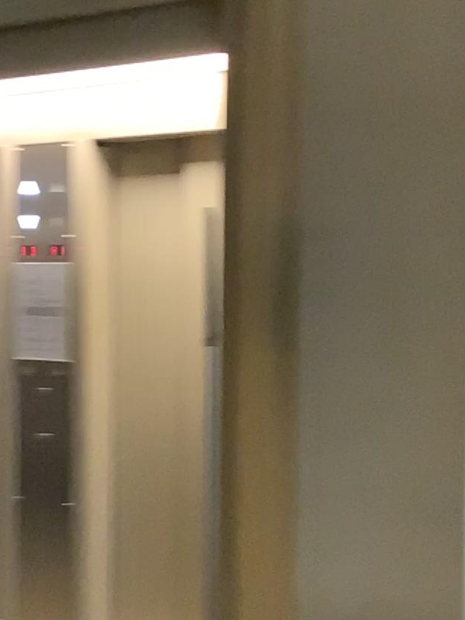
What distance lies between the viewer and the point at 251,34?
3.94 m

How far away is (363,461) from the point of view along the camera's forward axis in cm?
339

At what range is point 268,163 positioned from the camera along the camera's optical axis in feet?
12.4

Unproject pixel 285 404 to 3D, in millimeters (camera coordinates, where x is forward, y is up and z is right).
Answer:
(3629, -290, 160)

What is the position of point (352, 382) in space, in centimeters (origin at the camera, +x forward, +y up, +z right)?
(340, -21, 34)

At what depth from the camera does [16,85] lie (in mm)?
4936

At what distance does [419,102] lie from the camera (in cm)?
329

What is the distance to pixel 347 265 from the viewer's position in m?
3.40

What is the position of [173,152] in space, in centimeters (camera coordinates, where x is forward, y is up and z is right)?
(496, 65, -25)

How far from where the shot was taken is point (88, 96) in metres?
4.85

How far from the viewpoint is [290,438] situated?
3562 mm

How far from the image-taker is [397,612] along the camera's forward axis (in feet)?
10.9
